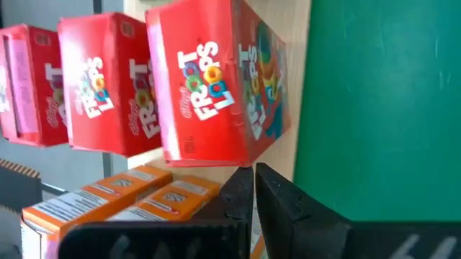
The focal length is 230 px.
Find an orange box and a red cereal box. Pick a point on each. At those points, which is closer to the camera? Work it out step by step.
Orange box: at (87, 205), depth ≈ 17.7 cm
Red cereal box: at (32, 111), depth ≈ 14.0 cm
Depths: 14.0 < 17.7
Closer to the camera: red cereal box
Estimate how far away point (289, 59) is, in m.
0.194
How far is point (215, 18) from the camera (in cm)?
8.7
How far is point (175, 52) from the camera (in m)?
0.093
